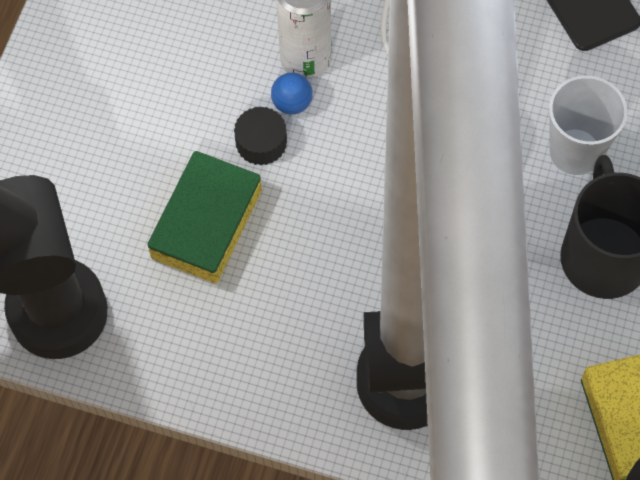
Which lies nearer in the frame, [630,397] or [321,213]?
[630,397]

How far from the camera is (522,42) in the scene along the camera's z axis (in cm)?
166.7

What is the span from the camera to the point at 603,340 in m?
1.534

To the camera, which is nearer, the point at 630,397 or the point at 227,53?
the point at 630,397

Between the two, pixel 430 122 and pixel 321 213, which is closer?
pixel 430 122

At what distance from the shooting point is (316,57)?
1.612 m

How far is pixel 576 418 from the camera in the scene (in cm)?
150.4

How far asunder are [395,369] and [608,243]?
0.298 metres

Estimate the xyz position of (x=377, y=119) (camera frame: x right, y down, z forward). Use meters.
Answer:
(0.059, -0.123, 1.633)

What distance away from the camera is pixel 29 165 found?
1616 mm

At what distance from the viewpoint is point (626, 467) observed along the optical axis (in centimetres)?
144.9

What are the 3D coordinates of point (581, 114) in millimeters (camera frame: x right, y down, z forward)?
(261, -125, 1598)

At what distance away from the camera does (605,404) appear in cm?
147.3

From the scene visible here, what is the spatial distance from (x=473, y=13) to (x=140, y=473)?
1666 mm

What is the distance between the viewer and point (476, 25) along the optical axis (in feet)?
2.645

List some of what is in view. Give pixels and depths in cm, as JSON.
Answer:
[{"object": "sponge", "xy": [205, 217], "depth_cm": 155.4}, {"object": "mug", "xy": [608, 230], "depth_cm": 157.6}]

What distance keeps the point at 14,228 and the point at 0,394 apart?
3.790 feet

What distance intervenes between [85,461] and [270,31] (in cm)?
94.0
